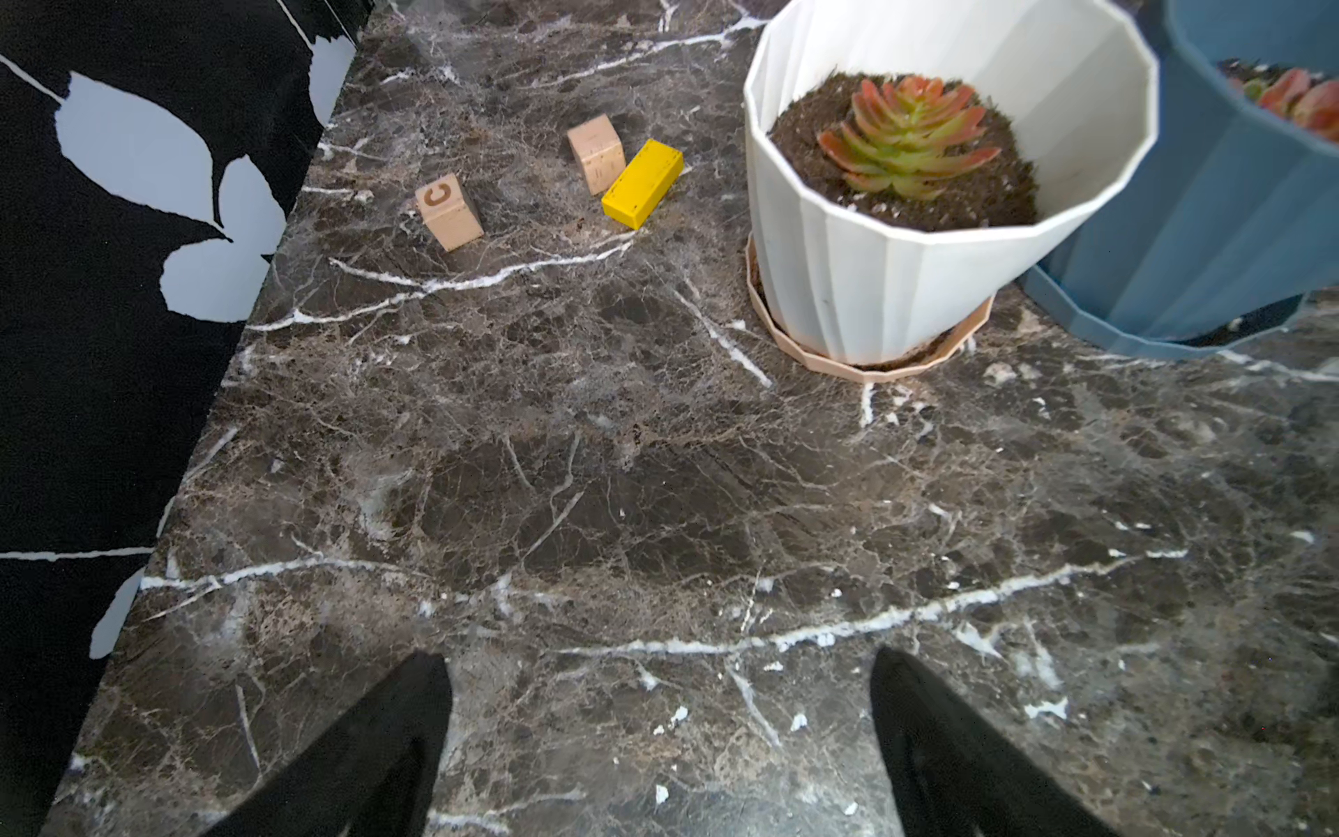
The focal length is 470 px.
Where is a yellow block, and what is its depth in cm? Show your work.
Location: (653, 169)
Endpoints: (616, 220), (670, 148)
Apparent size = √((670 - 616)² + (220 - 148)²) = 90 px
Actual size ≈ 6.2 cm
Distance from the camera = focal length · actual size / apparent size = 470 · 6.2 / 90 = 32.4 cm
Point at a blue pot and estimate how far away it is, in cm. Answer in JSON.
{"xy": [1188, 283], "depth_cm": 20.1}
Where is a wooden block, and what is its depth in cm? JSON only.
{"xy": [597, 146], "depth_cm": 30.9}
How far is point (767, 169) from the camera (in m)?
0.171
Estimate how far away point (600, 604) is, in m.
0.241
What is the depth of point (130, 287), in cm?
31.2
